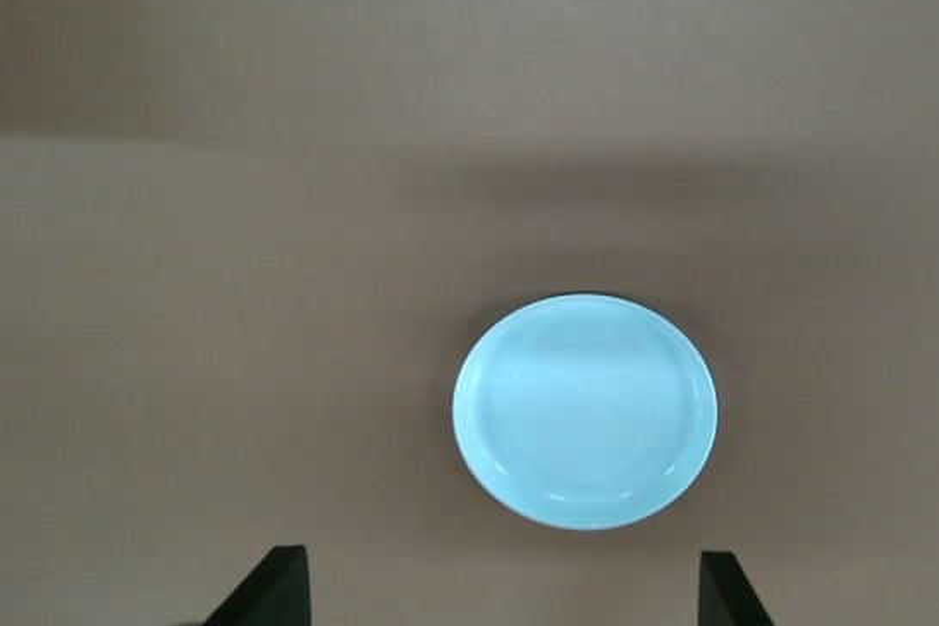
Moving straight along its axis, the tool tip reaches the level of the light blue plate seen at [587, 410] after 0.318 m.
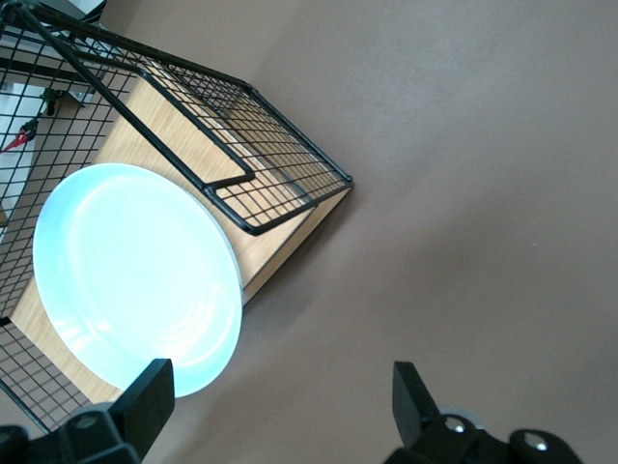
Moving straight along its axis, the tool tip reaches the level of the plate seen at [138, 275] after 0.141 m.
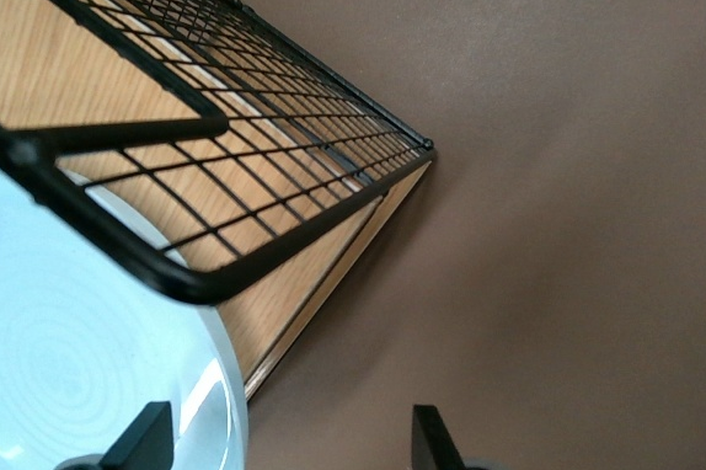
Moving straight along its axis, the tool tip reaches the level of the light blue plate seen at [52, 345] after 0.032 m.
